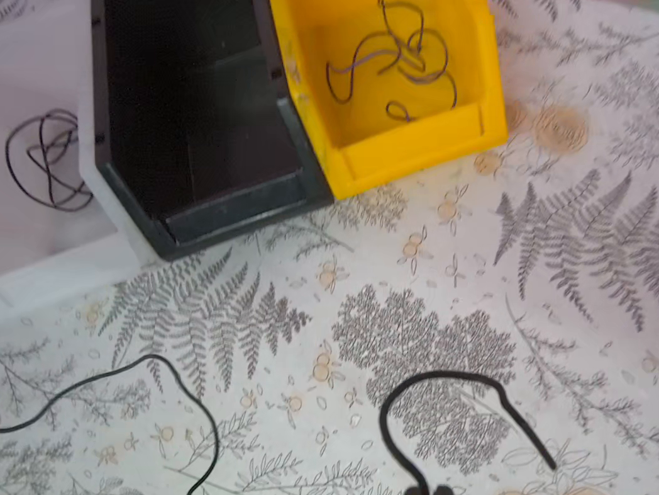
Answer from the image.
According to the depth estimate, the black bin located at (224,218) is 11.8 in from the camera.
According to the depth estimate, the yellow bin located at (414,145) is 10.6 in from the camera.
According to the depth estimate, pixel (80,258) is 12.7 in from the camera.
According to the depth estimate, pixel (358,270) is 11.7 in from the camera.
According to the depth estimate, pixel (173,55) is 15.3 in from the camera.
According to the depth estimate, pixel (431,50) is 13.0 in from the camera.
